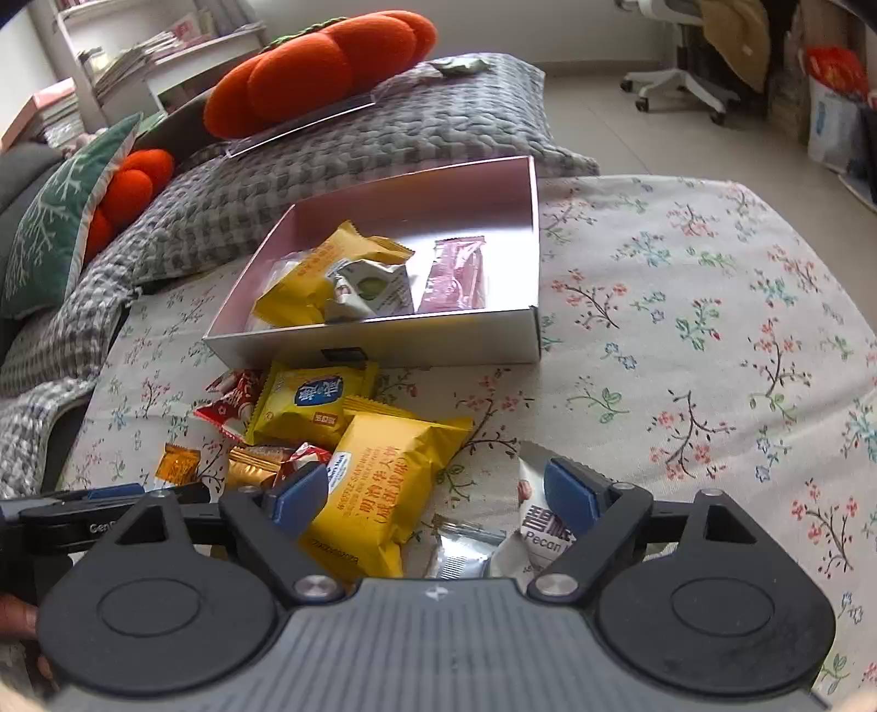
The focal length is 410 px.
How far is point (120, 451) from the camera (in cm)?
30.3
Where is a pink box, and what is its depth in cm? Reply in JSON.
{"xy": [383, 342], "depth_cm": 25.0}
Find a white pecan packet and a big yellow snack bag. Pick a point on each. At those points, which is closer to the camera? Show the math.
White pecan packet: at (534, 526), depth ≈ 14.6 cm
Big yellow snack bag: at (379, 487), depth ≈ 17.2 cm
Depths: 14.6 < 17.2
Answer: white pecan packet
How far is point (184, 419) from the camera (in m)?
0.30
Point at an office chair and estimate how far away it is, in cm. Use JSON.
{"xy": [680, 76], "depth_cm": 111.7}
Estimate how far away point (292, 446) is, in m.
0.24
